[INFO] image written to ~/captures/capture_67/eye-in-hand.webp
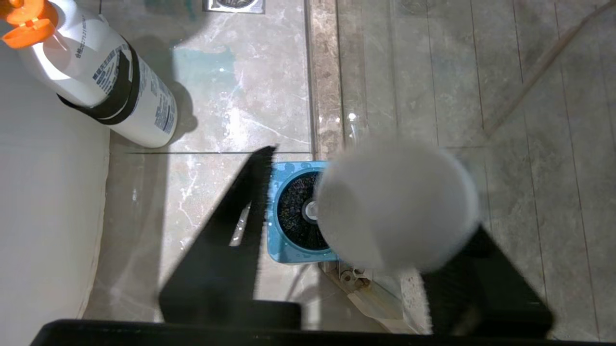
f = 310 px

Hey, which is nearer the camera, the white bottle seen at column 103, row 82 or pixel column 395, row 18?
the white bottle seen at column 103, row 82

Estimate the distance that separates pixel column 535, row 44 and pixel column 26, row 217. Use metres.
0.792 m

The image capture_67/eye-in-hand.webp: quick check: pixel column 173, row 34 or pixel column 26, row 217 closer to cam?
pixel column 26, row 217

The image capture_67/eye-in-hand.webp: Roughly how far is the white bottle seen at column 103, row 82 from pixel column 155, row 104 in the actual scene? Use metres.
0.105 m

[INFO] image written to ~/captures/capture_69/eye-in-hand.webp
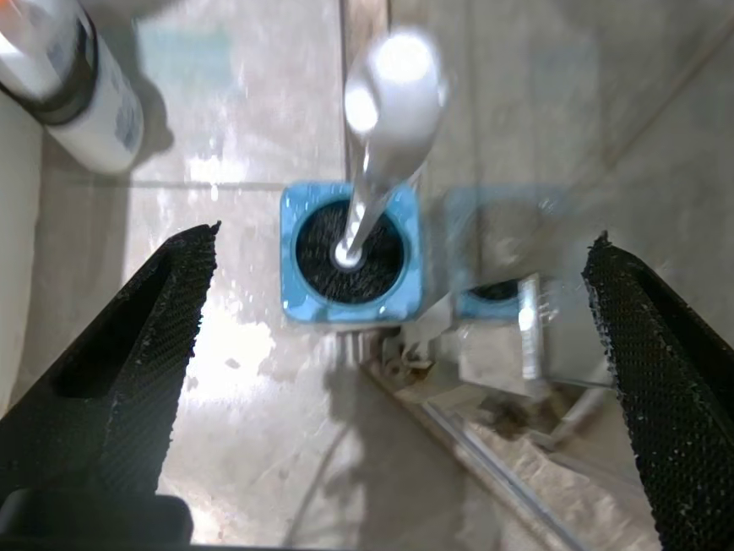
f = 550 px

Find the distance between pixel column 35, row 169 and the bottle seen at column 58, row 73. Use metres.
0.199 m

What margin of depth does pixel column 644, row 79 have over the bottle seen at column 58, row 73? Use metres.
0.276 m

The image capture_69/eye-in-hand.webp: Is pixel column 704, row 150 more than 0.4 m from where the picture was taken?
yes

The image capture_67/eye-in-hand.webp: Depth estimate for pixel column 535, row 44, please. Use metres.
0.557 m

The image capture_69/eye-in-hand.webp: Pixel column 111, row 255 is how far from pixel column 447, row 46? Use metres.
0.414 m

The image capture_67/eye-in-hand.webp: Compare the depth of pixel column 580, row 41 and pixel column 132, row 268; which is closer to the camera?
pixel column 132, row 268

